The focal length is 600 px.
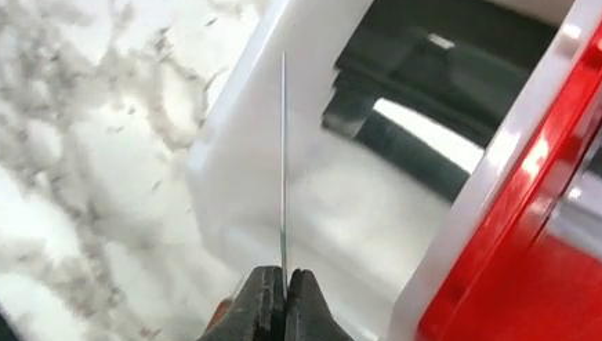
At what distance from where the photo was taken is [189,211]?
35.0cm

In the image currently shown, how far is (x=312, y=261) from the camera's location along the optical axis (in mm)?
306

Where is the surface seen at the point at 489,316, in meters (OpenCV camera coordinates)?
(0.083, 0.064, 0.258)

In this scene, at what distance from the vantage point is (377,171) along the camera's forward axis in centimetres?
30.2

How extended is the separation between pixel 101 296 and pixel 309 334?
1.002ft

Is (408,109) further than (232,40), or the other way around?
(232,40)

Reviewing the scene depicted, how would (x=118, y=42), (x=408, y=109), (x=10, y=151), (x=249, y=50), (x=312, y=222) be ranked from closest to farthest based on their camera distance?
(x=249, y=50)
(x=408, y=109)
(x=312, y=222)
(x=118, y=42)
(x=10, y=151)

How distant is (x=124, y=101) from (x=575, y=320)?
28.8 cm

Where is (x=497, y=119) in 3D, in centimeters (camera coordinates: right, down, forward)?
(8.5, -2.2, 25.7)

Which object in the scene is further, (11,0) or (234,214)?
(11,0)

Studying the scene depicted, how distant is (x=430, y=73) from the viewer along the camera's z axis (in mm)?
275

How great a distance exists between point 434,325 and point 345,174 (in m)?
0.12

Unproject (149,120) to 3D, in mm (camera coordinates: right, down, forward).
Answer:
(-93, -30, 374)

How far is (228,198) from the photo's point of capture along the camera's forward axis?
0.28 meters

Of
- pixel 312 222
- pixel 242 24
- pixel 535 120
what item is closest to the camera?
pixel 535 120

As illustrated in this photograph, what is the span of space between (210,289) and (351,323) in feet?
0.36

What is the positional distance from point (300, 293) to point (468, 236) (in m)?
0.10

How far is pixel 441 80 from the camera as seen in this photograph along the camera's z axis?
0.894ft

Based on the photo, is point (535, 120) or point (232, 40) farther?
point (232, 40)

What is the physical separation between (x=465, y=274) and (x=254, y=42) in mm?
128

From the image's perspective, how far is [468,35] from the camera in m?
0.27

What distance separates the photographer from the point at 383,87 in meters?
0.28

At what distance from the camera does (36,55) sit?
16.91 inches
